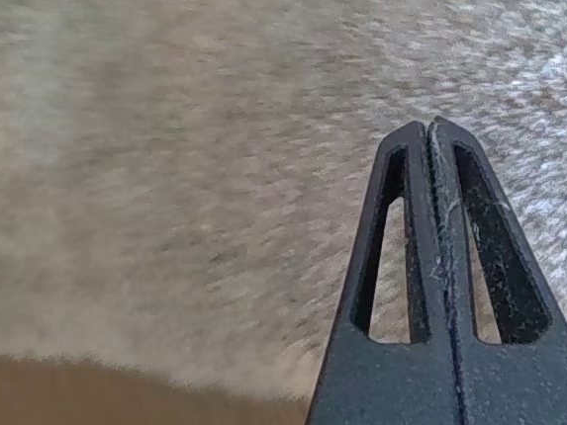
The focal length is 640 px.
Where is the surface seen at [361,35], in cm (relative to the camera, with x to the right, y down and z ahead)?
(1.4, -3.2, 11.3)

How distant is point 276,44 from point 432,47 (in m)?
0.033

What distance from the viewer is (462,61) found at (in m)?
0.106

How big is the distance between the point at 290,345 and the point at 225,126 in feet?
0.190

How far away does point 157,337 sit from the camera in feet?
0.653

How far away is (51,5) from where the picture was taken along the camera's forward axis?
164 millimetres

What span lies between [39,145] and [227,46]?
8.7cm

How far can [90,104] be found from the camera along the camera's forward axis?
170mm

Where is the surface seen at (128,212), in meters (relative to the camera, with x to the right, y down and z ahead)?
(-0.041, 0.000, 0.181)

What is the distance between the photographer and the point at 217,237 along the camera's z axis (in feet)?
0.534

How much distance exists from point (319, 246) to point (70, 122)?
81mm

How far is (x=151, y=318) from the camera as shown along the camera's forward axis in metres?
0.196

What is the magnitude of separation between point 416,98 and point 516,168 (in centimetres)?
2.2

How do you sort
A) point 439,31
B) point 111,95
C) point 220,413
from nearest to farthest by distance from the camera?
point 439,31 → point 111,95 → point 220,413

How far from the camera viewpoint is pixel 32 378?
288mm

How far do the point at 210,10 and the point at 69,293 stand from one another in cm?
12.4

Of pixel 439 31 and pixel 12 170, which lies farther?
pixel 12 170

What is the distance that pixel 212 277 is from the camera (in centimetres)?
17.1

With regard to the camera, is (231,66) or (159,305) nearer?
(231,66)

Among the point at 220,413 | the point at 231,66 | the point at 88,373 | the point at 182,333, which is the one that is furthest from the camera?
the point at 88,373

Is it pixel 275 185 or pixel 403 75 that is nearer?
pixel 403 75

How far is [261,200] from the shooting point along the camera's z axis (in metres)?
0.147

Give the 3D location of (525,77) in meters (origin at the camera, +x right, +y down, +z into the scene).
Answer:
(0.040, -0.022, 0.101)
